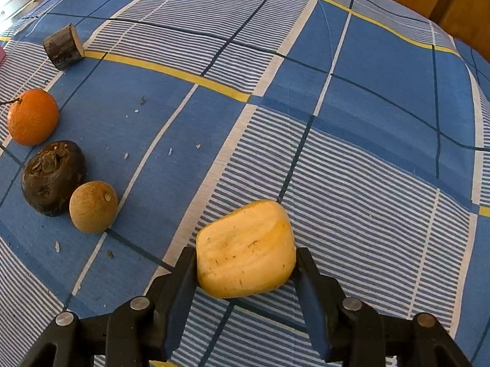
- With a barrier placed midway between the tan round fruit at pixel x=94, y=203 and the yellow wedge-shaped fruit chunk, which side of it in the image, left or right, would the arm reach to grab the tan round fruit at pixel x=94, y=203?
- left
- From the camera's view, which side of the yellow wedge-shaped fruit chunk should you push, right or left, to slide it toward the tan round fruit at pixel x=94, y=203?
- right
